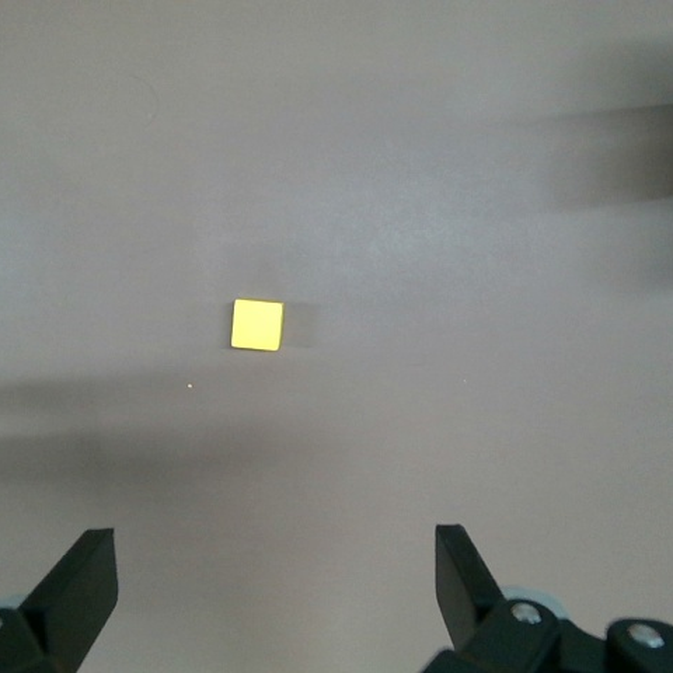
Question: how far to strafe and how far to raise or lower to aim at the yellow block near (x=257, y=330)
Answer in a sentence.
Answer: In the wrist camera view, aligning the jaws with the yellow block near (x=257, y=330) takes a move of 4.0 centimetres left and 2.4 centimetres up.

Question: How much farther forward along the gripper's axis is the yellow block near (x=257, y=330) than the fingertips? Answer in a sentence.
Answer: Depth-wise, along the approach, the yellow block near (x=257, y=330) lies in front of the fingers by 38.8 centimetres.

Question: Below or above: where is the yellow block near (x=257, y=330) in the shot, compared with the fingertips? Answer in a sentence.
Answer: In the shot, the yellow block near (x=257, y=330) is above the fingertips.

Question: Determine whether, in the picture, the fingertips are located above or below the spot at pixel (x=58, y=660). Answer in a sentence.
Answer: The fingertips appear above the spot at pixel (x=58, y=660) in the picture.

